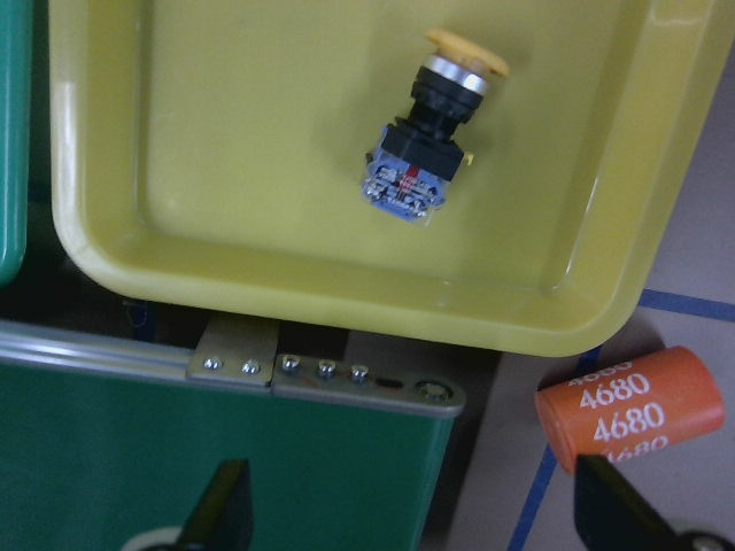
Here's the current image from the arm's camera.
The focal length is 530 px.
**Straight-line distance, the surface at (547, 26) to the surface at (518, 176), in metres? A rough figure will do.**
About 0.07 metres

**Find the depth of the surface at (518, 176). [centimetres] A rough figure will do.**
About 26 centimetres

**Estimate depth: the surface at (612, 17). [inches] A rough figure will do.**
About 9 inches

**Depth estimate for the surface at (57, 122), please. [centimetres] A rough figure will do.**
About 21 centimetres

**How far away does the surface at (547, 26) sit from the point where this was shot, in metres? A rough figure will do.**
About 0.23 metres

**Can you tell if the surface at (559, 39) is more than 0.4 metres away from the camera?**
No

